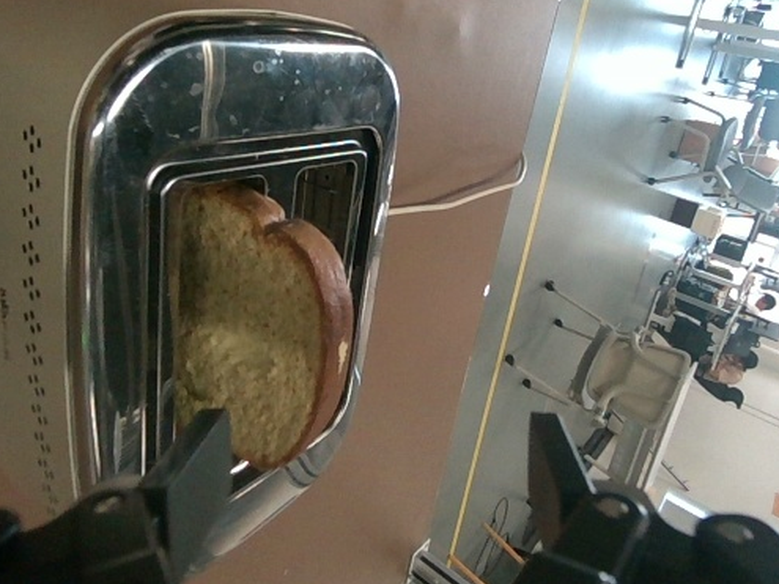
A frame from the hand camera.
The along-axis distance from the fingertips to the toaster at [84, 98] works out to 0.029 m.
With the gripper as reference, the bread at [266, 323] sits to the left.
Relative to my fingers, the toaster at [84, 98] is on my left.
The bread at [266, 323] lies ahead of the gripper tips, along the gripper axis, by 0.060 m.
Going by the hand-eye camera, the hand must shift toward the bread at [266, 323] up.
